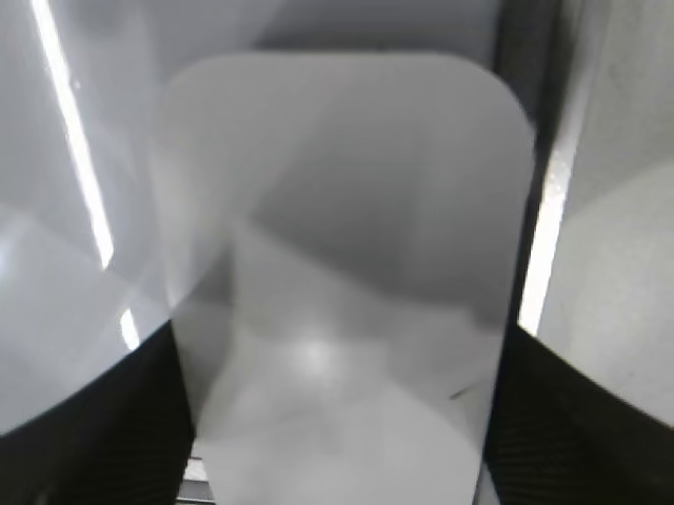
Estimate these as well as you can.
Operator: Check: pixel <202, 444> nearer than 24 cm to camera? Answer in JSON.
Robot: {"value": true}
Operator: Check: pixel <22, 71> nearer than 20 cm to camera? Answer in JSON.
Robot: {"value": true}
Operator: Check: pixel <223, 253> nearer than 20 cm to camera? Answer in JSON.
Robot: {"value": true}
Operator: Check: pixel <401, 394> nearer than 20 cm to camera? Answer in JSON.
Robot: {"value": true}
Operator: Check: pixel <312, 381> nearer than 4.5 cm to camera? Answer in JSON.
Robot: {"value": false}
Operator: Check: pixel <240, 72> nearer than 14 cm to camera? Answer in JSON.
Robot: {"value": true}
